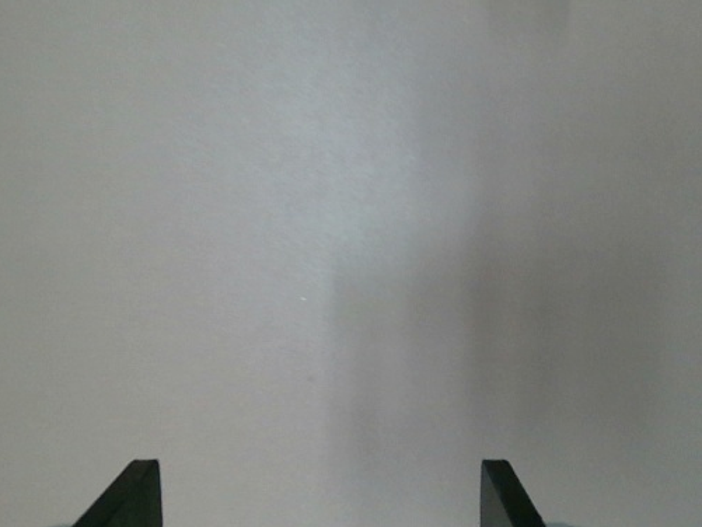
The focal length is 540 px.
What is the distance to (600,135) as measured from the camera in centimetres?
28.9

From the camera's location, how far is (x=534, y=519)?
4.60 inches

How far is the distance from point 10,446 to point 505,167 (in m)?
0.34

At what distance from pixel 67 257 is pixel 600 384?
0.32 metres

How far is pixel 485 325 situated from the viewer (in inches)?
11.96

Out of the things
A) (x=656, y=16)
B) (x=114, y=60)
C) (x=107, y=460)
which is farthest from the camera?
(x=107, y=460)

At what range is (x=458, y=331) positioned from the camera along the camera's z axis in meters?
0.31

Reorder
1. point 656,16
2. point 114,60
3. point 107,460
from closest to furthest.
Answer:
point 656,16, point 114,60, point 107,460

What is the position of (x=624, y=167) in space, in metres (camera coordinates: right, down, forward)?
(0.147, -0.052, 0.289)

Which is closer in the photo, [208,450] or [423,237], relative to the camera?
[423,237]

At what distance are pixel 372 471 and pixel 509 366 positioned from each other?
10.1 cm

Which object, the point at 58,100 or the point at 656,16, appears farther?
the point at 58,100

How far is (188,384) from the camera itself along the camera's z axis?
1.066 feet

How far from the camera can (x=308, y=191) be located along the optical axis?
1.010ft

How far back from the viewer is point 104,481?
0.34m

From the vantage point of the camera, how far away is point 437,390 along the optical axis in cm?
31.0

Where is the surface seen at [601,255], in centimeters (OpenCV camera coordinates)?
(13.7, -0.4, 29.5)

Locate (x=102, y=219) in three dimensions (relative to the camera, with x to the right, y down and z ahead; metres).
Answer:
(-0.147, -0.026, 0.322)

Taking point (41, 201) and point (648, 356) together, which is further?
point (41, 201)

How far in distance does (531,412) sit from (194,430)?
0.651 feet

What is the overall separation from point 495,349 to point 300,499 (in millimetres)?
146

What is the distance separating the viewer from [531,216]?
11.67 inches

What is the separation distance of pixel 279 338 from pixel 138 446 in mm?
113
